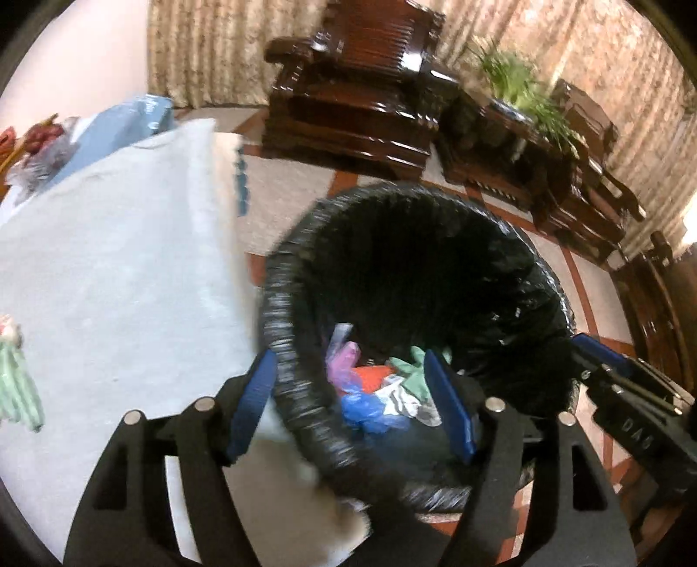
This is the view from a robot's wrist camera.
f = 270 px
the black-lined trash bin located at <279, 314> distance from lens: 6.9 in
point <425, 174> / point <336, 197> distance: 50.7 in
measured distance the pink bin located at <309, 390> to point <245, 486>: not in this picture
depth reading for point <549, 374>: 9.3 in
